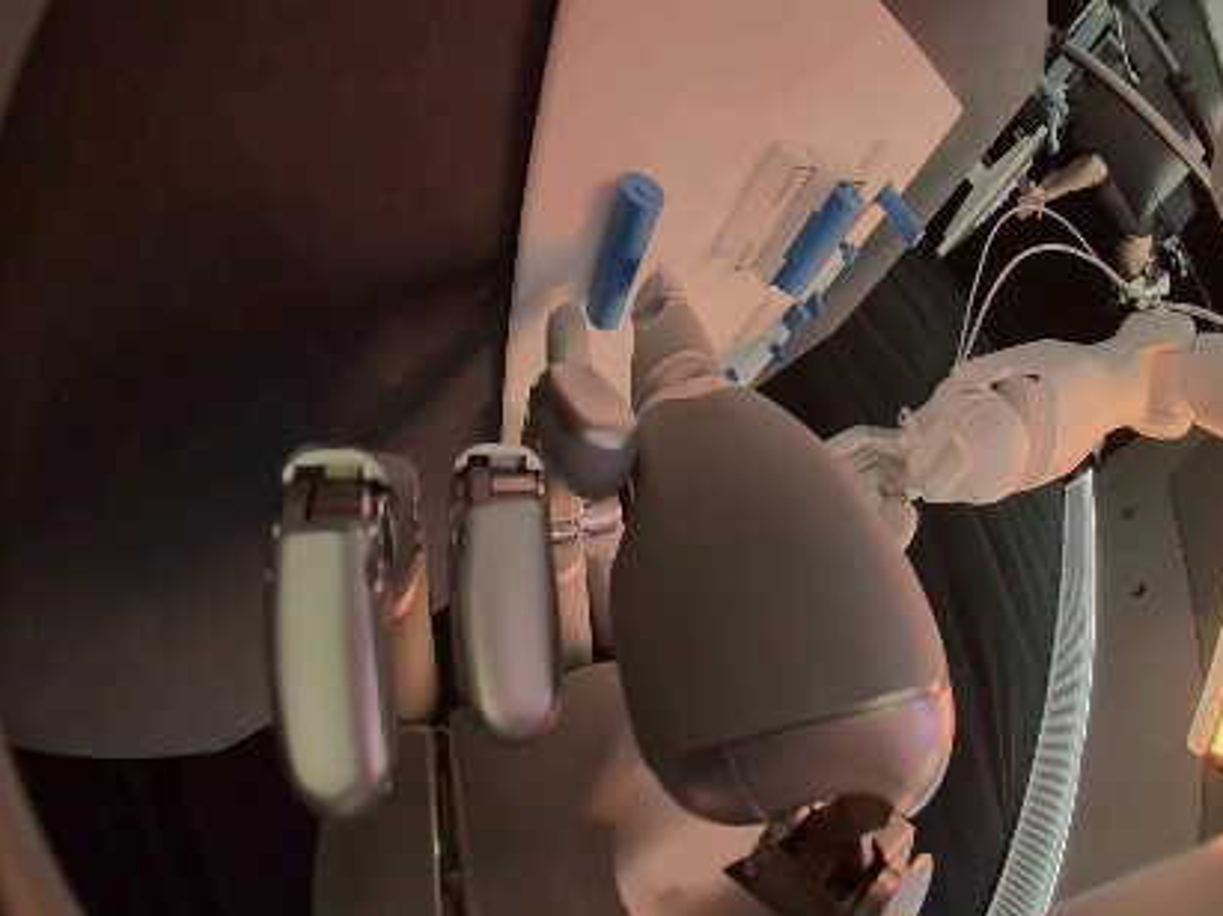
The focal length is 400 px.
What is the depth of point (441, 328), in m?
0.116
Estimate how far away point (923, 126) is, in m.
0.232
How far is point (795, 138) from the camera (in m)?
0.156
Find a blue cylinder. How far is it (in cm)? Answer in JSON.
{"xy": [641, 200], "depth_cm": 11.0}
